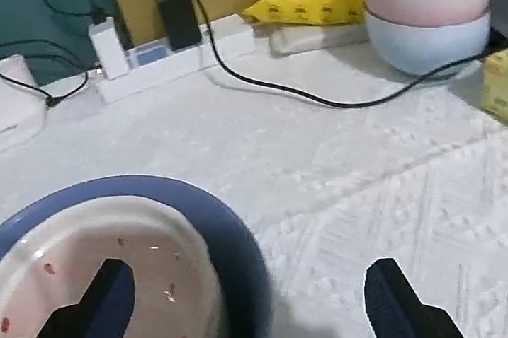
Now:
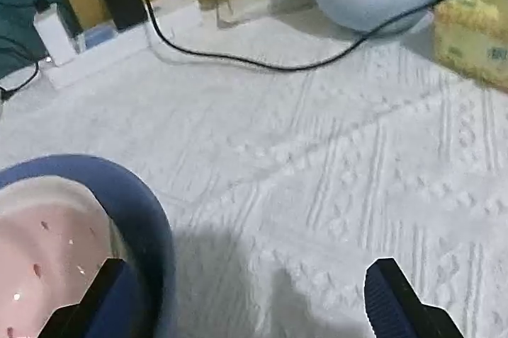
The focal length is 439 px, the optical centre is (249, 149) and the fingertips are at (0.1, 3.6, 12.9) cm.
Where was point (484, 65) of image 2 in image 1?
out of view
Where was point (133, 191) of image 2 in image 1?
[221, 220]
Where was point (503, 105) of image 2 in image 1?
out of view
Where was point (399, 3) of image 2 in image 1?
[452, 51]
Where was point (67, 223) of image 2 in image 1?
[147, 242]
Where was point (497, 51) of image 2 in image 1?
out of view
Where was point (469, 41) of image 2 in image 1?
out of view
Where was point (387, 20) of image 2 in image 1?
[440, 66]
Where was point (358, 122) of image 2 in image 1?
[409, 163]
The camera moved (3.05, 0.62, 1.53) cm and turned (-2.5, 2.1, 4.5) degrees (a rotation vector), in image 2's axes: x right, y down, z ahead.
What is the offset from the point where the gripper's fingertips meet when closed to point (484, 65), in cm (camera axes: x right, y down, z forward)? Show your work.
In image 1: out of view, so can't triangulate
Depth by eye ≈ 27.3 cm
Right of the camera ≈ 16.6 cm
Down from the camera ≈ -5.9 cm
From the fingertips = (right, down, depth) - fingertips = (16.6, -5.9, 27.3) - (0.1, 3.6, 12.9) = (16.5, -9.5, 14.4) cm
If I closed now, would that point be between the fingertips? no
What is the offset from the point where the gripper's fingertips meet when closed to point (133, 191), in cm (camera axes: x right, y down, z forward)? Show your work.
In image 1: (221, 220)
Lens distortion: small
Without the rotation = (221, 220) rotated by (2.5, -2.1, -4.5) degrees = (210, 203)
Shift in x = 210 - 133 = 77 px
Pixels from centre = 210 - 249 = -39 px
Depth = (focal length * move right - pixels from centre * move ahead) / shift = (439 * 3.05 - (-39) * 1.53) / 77 = (1338.95 - (-59.67)) / 77 = 1398.62 / 77 = 18.2 cm
Right of the camera ≈ -5.0 cm
Down from the camera ≈ 1.8 cm
From the fingertips = (right, down, depth) - fingertips = (-5.0, 1.8, 18.2) - (0.1, 3.6, 12.9) = (-5.1, -1.8, 5.3) cm
If I closed now, would that point be between the fingertips? no
